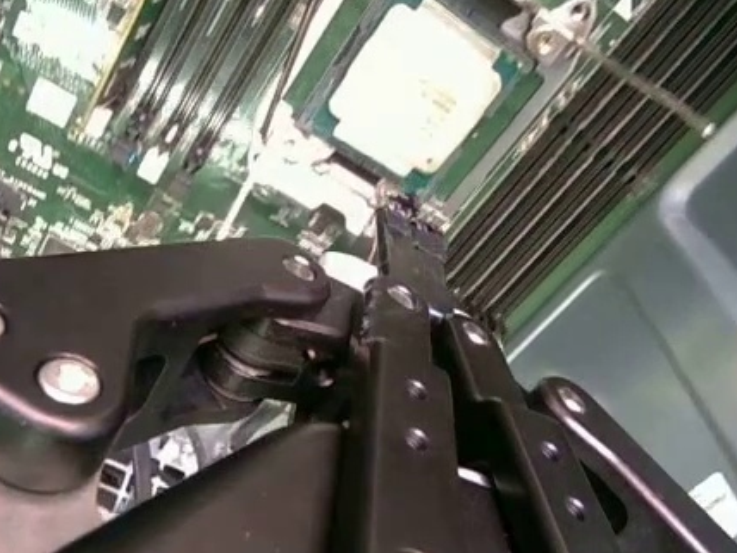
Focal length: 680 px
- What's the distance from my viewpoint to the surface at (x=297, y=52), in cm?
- I'd say 20.9 cm.
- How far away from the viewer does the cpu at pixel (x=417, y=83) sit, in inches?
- About 8.2 in.
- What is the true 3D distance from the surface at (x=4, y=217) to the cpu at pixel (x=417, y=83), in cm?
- About 15.2 cm apart.
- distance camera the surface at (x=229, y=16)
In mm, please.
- Estimated at 203 mm.
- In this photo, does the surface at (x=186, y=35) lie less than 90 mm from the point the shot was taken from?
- no
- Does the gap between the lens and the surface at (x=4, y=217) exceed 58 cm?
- no
